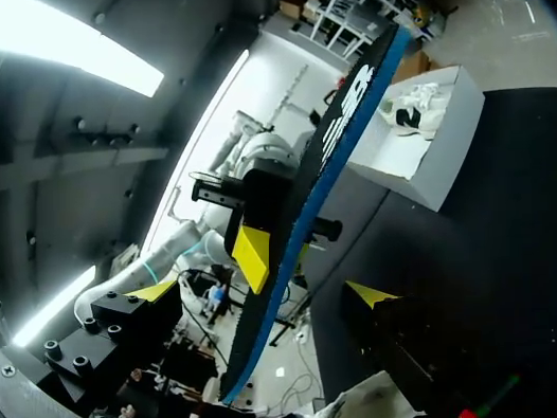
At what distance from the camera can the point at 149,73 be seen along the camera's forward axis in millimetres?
1645

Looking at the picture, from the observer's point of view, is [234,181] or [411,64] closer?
[234,181]

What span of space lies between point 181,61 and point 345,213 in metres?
4.46

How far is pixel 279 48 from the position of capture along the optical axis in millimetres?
3999

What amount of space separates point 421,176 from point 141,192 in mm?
5477

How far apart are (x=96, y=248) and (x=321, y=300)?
4.98 m

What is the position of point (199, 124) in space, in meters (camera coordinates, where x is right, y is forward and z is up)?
(-1.677, 4.379, 1.829)

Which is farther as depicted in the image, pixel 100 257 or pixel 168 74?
pixel 100 257

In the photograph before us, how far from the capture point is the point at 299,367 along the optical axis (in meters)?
1.50

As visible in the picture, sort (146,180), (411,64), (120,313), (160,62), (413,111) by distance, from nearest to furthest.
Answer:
1. (120,313)
2. (413,111)
3. (411,64)
4. (160,62)
5. (146,180)

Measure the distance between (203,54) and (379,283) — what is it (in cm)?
530.8

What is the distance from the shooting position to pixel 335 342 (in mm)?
409

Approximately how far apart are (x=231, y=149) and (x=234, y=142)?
0.06 meters

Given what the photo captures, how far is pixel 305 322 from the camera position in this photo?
1843mm

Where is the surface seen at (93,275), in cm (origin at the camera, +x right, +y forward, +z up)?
(-283.7, 249.1, -106.2)

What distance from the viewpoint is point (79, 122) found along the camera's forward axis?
183.9cm

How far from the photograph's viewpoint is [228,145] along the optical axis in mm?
1545

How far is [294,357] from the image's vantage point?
64.54 inches

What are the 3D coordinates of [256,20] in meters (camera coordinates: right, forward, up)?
(-0.396, 3.725, 4.250)

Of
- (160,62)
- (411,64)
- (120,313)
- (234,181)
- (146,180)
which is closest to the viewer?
(120,313)

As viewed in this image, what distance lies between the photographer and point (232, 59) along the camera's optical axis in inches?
158.25

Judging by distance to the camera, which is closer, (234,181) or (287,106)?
(234,181)

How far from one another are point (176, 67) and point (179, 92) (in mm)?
712
